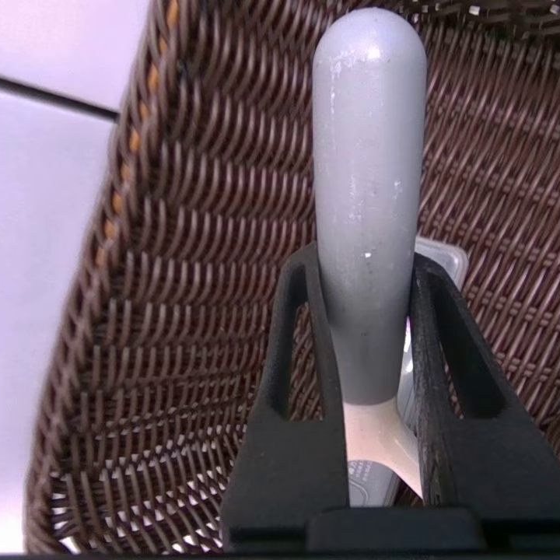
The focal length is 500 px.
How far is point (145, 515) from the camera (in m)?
0.221
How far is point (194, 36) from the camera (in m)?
0.159
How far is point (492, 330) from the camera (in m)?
0.203
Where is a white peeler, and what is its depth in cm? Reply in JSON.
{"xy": [368, 156], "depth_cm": 9.8}
